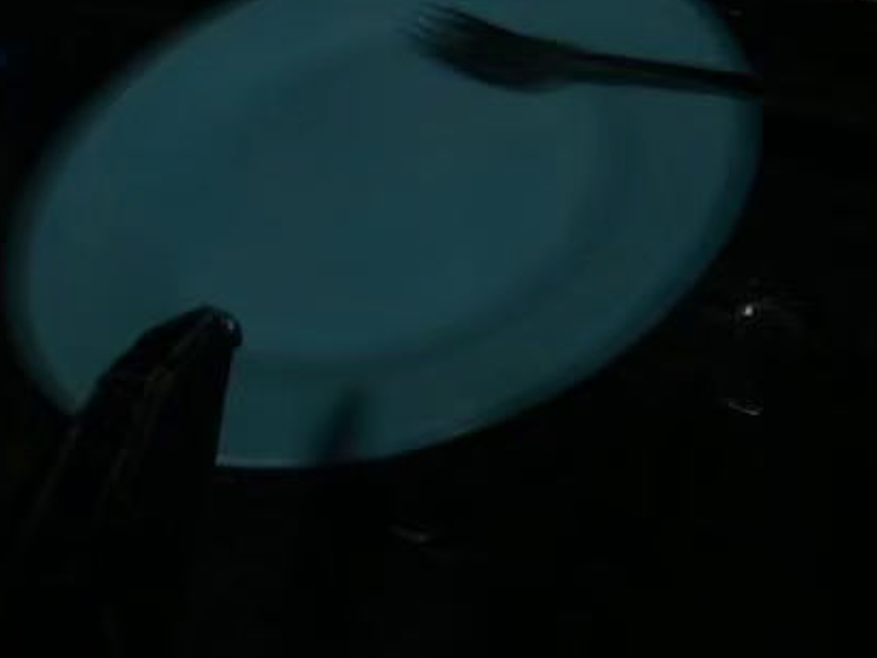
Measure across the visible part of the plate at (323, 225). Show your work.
Actual span ≈ 18.8 cm
Endpoints: (18, 337), (690, 92)
Span in pixels = √((690 − 18)² + (337 − 92)²) = 715 px
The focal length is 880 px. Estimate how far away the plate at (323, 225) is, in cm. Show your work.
Depth = focal length × actual span ÷ span in pixels = 880 × 18.8 ÷ 715 = 23.1 cm
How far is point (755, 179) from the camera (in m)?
0.209
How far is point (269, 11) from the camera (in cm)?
31.8
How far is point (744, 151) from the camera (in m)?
0.210
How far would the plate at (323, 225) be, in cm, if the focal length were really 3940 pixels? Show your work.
Depth = focal length × actual span ÷ span in pixels = 3940 × 18.8 ÷ 715 = 103.6 cm
